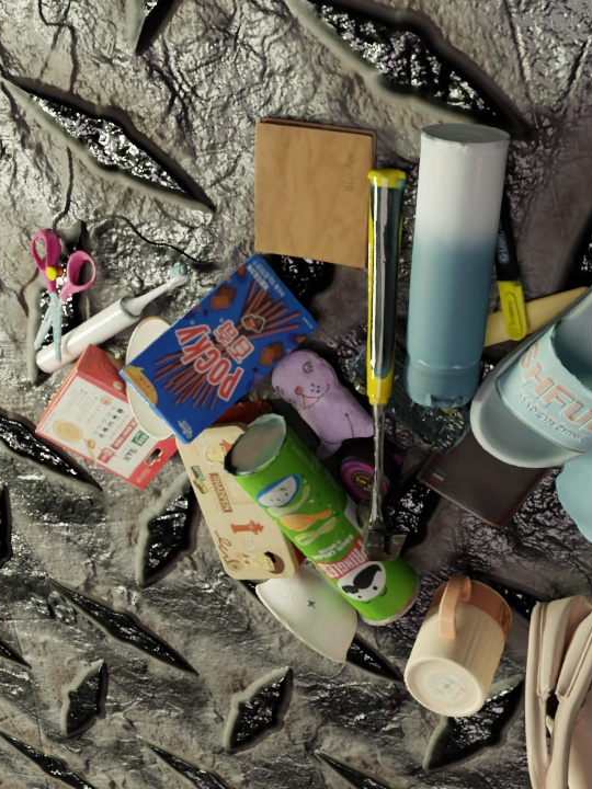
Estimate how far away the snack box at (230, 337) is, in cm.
86.4
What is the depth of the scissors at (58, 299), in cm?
96.8
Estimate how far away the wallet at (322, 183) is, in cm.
81.8
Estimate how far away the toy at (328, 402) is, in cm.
91.6
